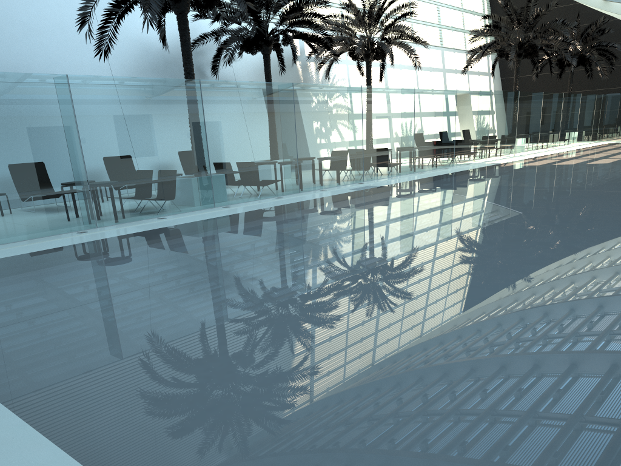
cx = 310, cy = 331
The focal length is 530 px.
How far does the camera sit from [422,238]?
7.61 meters

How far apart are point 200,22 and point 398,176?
30.1 ft

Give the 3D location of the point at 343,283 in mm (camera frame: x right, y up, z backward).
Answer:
(351, 514, -5622)

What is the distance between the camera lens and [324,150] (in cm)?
1435

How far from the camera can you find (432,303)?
4815 mm

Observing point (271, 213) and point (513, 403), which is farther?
point (271, 213)

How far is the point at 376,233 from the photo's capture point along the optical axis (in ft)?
26.7

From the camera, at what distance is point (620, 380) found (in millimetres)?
3216

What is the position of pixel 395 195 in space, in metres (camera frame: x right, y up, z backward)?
(2.04, 3.24, -12.63)

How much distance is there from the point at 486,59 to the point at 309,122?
1057 inches

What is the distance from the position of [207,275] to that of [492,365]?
149 inches

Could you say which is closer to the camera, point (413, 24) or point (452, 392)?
point (452, 392)

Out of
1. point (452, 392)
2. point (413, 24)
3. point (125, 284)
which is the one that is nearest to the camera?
point (452, 392)

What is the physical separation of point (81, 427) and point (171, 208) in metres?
8.87

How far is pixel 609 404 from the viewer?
295cm

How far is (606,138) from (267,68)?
79.0 feet

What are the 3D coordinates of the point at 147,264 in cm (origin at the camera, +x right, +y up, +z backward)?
(-216, 88, -700)

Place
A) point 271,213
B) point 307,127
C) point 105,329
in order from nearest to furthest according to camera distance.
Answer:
point 105,329, point 271,213, point 307,127

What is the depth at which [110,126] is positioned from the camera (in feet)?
32.4

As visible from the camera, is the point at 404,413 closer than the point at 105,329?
Yes

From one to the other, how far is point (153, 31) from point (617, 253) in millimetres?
16844

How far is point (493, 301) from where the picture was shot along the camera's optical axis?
4750 millimetres

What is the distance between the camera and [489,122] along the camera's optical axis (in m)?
21.3
